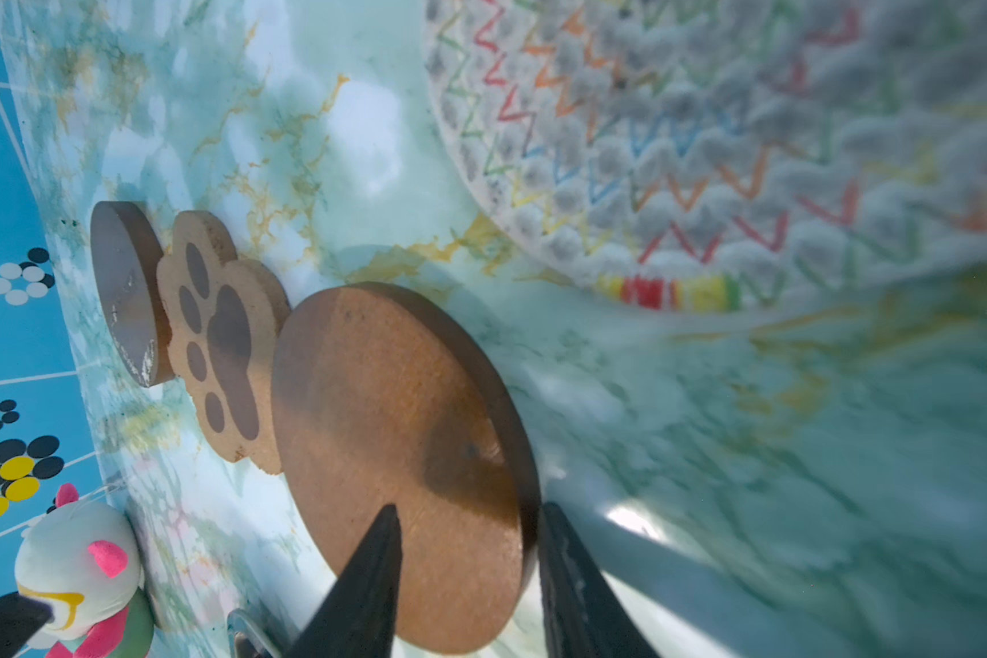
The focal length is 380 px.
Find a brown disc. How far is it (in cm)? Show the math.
Position in the image: (126, 251)
Opposite edges: (122, 202), (139, 384)
Apparent span = √((139 - 122)² + (384 - 202)²) = 183 px
Actual span ≈ 10.7 cm
Depth = focal length × actual span / apparent span = 380 × 10.7 / 183 = 22.2 cm
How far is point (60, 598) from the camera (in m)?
0.350
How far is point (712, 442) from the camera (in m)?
0.071
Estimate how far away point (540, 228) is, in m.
0.078
